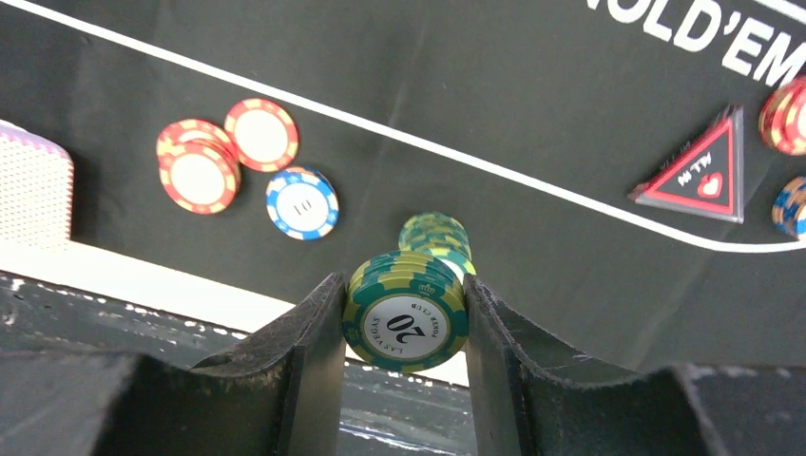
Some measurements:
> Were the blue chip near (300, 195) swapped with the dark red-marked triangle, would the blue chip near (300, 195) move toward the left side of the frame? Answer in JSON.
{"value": "no"}
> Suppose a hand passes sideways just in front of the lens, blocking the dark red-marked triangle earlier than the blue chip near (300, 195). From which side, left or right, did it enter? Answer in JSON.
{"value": "right"}
